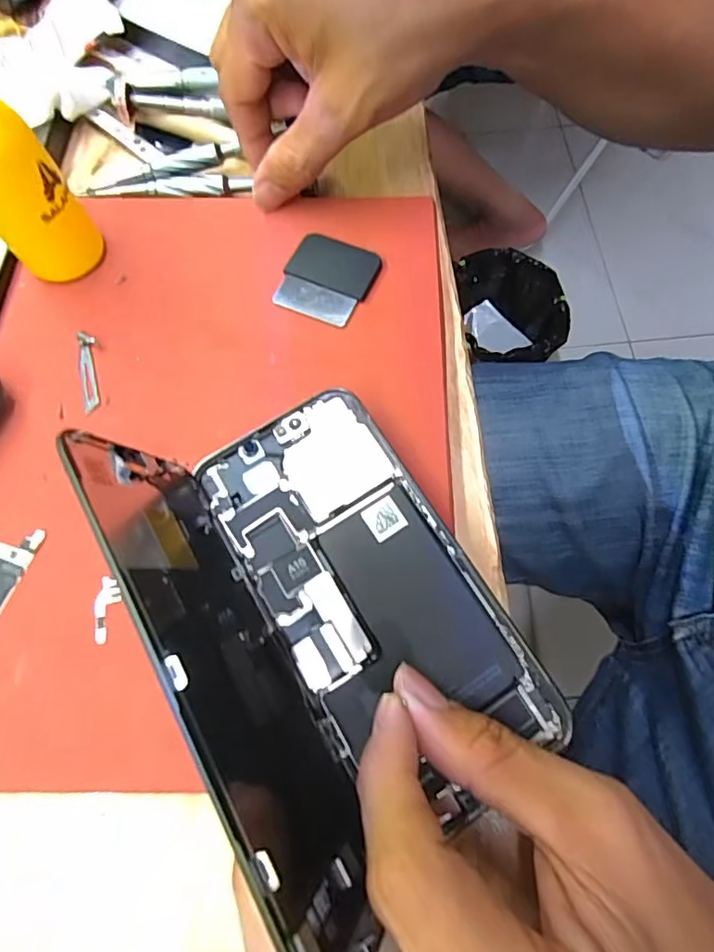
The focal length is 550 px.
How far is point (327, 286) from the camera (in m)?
0.249
